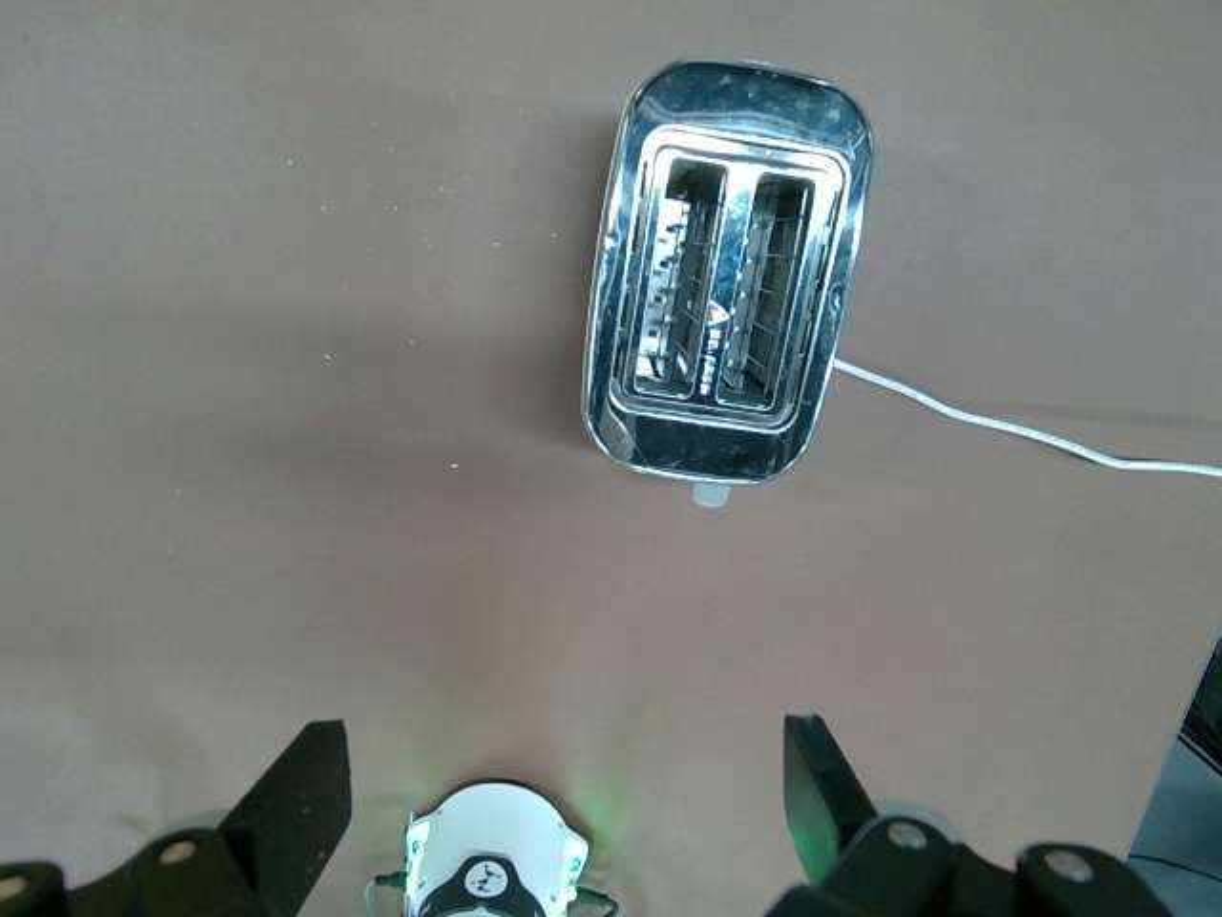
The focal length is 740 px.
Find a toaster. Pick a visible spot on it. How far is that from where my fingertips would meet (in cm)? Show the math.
Where the fingertips would meet: pixel (567, 730), depth ≈ 16.4 cm
Toaster: pixel (726, 268), depth ≈ 43.7 cm
Forward = object depth − fingertip depth = 43.7 − 16.4 = 27.3 cm
Right of the fingertips ≈ 7.6 cm
Down from the fingertips ≈ -17.4 cm
Distance = √(forward² + right² + down²) = √(27.3² + 7.6² + (-17.4)²) = 33.3 cm
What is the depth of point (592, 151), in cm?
58.4
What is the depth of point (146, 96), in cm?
56.9
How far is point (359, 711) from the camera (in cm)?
72.6
